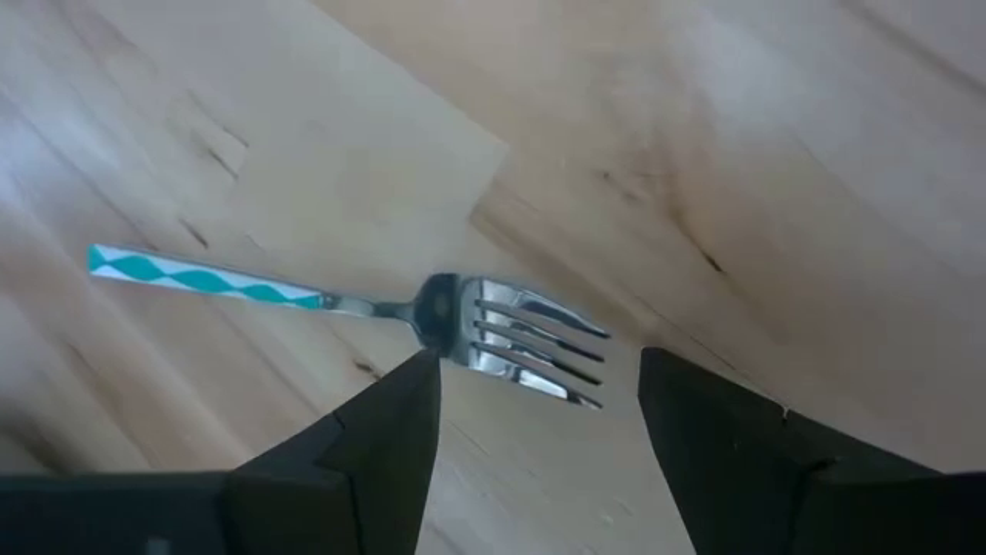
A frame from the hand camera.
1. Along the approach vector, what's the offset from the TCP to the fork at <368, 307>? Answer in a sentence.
In the pointing direction, the distance still to close between the jaws and the fork at <368, 307> is 2.9 cm.
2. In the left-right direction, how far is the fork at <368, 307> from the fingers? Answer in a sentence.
Centering the tool tip on the fork at <368, 307> calls for a sideways translation of 4.5 cm to the left.
